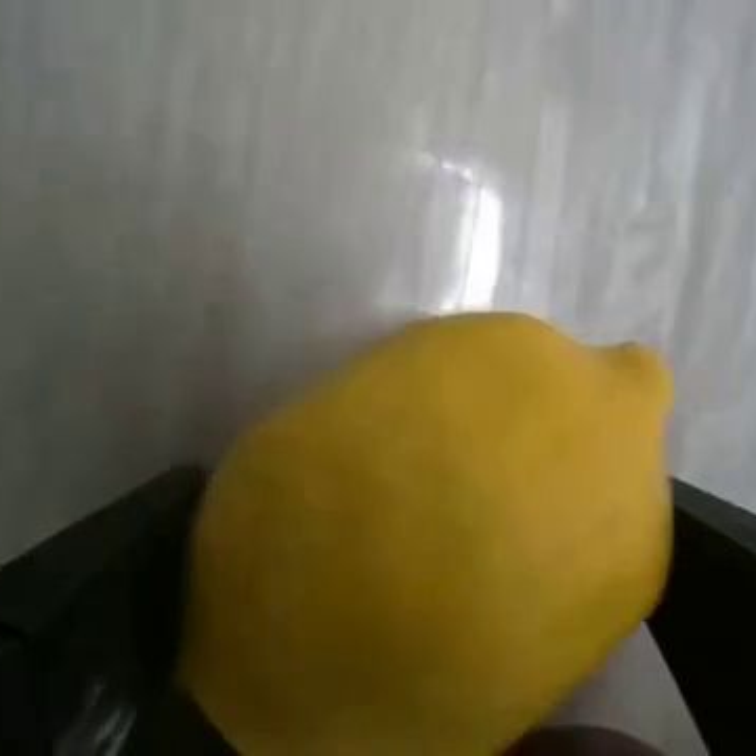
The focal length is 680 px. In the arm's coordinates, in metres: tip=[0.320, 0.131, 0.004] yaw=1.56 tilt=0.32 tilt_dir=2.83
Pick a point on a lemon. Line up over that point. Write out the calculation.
Lemon: pixel (433, 534)
Spot straight below the gripper: (407, 496)
Gap right in the picture: about -0.004 m
Gap up in the picture: about 0.005 m (as if seen from straight overhead; perspective puts the point's pixel below the landing spot)
Picture right, in the arm's axes = (cos(yaw), sin(yaw)) = (cos(1.56), sin(1.56)) = (0.011, 1.000)
Picture up, in the arm's axes = (-sin(yaw), cos(yaw)) = (-1.000, 0.011)
Move = gap right * picture right + gap up * picture up = -0.004 * (0.011, 1.000) + 0.005 * (-1.000, 0.011) = (-0.005, -0.004) m
New position = tip + move = (0.320, 0.131) + (-0.005, -0.004) = (0.315, 0.127) m
Length of the move = sqrt((-0.005)^2 + (-0.004)^2) = 0.006 m
Lined up before the move (within 0.02 m)? 0.006 < 0.02, so yes
